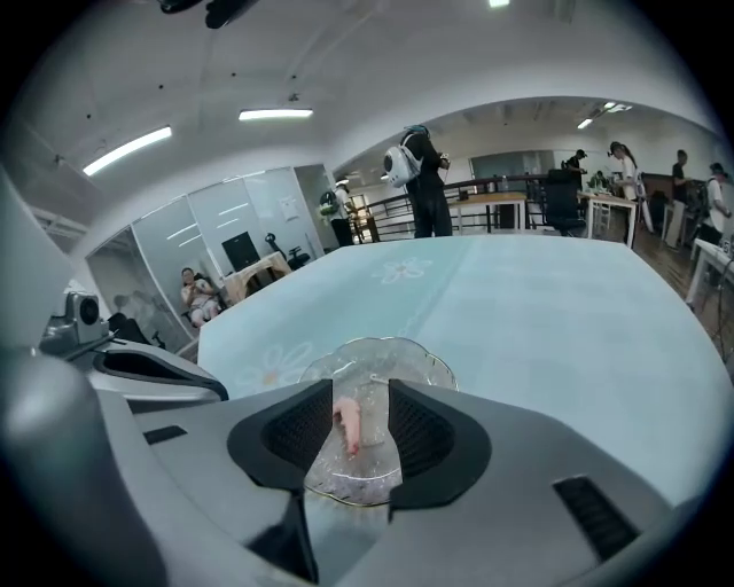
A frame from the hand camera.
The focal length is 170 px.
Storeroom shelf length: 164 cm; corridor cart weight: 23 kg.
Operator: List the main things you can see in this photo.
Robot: A gripper, a glass dish with a small pinkish item, a table with a pale blue cloth, several people, desks, chairs and ceiling lights are in view.
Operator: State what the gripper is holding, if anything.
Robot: Nothing, as far as can be seen
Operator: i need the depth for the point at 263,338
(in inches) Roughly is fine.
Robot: 13
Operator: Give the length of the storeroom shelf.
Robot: The storeroom shelf is 164 cm long.
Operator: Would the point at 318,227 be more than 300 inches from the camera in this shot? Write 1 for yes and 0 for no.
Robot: 0
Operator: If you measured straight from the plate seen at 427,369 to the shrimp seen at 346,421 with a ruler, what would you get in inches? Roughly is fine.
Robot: 3
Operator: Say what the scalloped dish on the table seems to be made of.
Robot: It seems to be made of clear glass or clear plastic.
